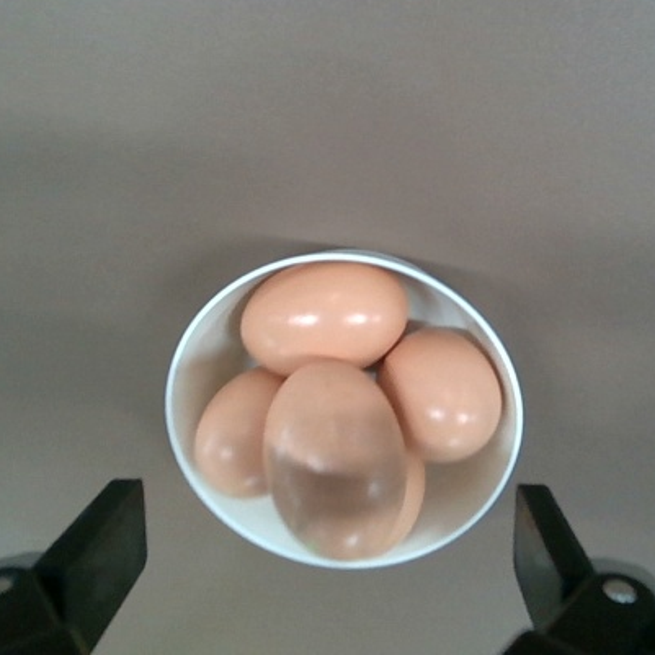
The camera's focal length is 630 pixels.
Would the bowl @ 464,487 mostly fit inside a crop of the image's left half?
no

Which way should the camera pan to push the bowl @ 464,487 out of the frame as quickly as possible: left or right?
left

